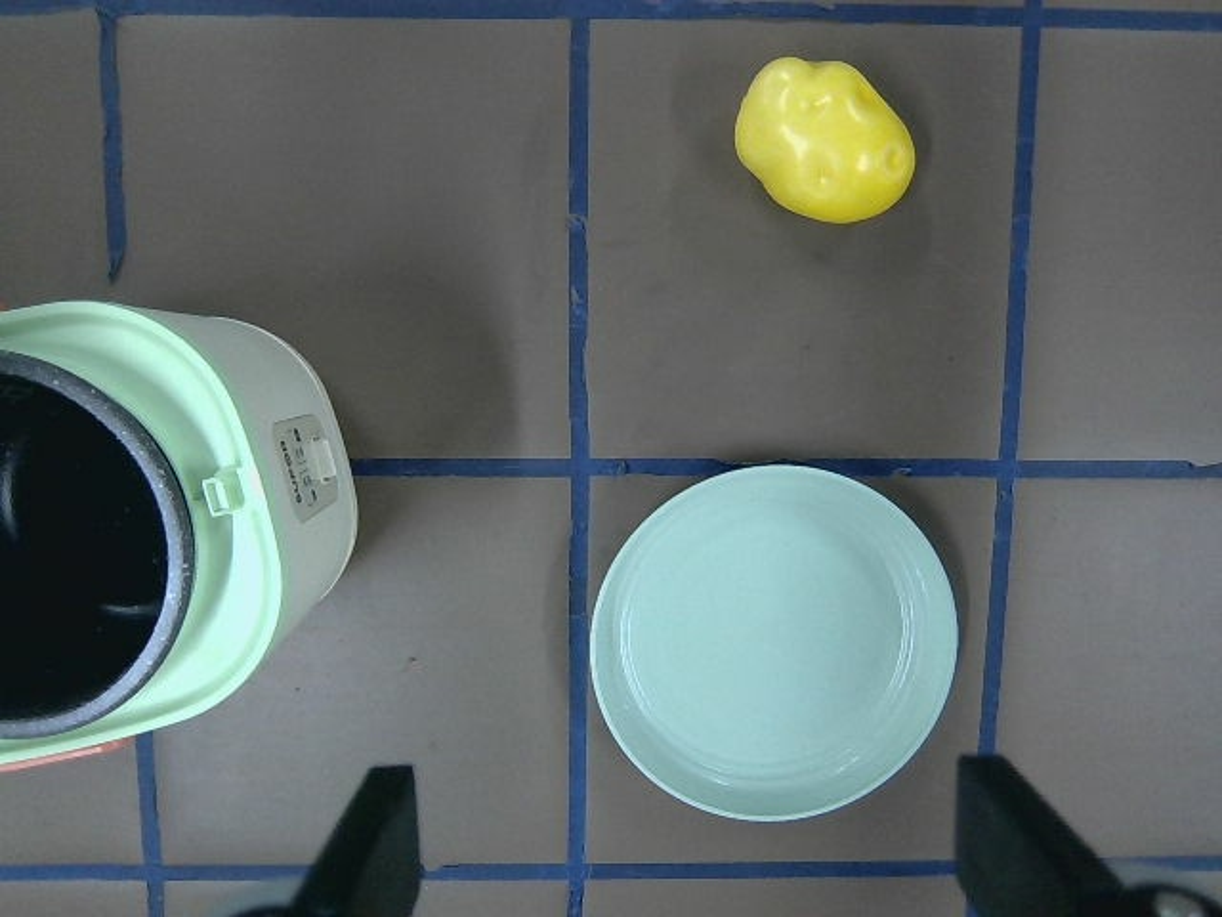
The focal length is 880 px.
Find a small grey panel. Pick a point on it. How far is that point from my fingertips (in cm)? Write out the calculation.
Where the fingertips would meet: at (682, 784), depth: about 16.0 cm
Small grey panel: at (298, 470), depth: about 38.2 cm
Forward = object depth - fingertip depth = 38.2 - 16.0 = 22.2 cm
Right of the fingertips: about -15.1 cm
Down from the fingertips: about -5.2 cm
Total distance = sqrt(forward^2 + right^2 + down^2) = sqrt(22.2^2 + (-15.1)^2 + (-5.2)^2) = 27.3 cm
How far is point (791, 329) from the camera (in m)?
0.485
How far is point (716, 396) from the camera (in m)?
0.489
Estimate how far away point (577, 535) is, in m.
0.498
